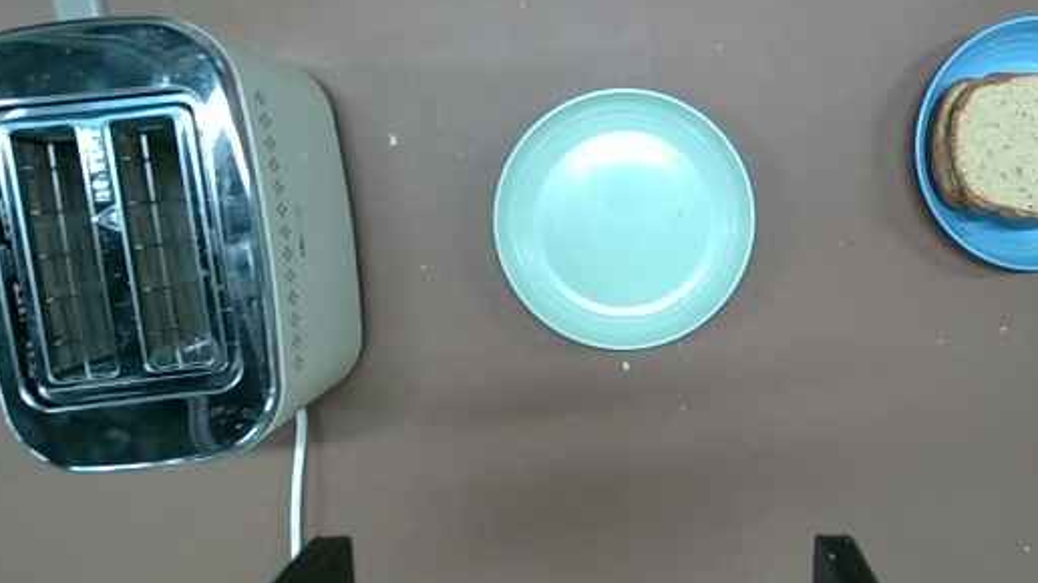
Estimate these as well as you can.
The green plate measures 19.6 centimetres across.
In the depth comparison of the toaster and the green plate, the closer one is the toaster.
